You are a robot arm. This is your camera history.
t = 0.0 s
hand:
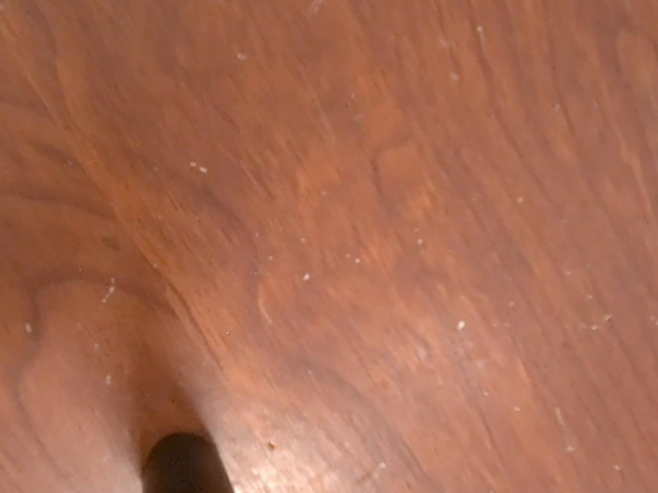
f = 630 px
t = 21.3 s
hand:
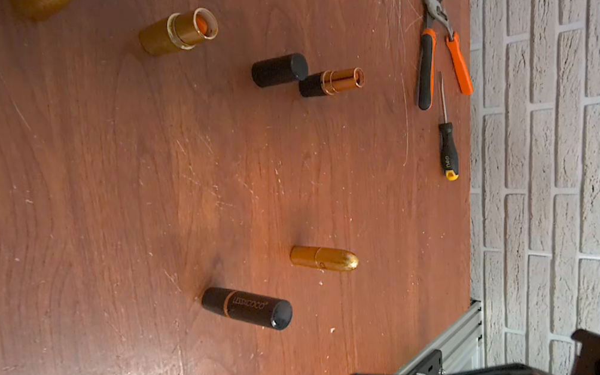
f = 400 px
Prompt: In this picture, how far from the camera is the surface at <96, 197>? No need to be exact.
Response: Approx. 29cm

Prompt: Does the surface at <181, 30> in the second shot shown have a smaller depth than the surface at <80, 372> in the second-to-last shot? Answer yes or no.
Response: No

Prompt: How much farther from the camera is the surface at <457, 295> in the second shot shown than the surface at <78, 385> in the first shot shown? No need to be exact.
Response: 55cm

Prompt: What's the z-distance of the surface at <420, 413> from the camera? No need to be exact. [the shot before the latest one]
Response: Approx. 17cm

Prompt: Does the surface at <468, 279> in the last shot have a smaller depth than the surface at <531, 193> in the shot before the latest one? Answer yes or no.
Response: No

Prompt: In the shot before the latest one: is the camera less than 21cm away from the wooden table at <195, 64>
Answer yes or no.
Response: Yes

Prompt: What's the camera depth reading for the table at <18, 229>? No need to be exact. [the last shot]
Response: Approx. 26cm

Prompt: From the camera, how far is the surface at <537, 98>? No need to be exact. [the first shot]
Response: Approx. 16cm

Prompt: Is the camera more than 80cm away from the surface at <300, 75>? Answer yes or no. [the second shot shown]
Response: No

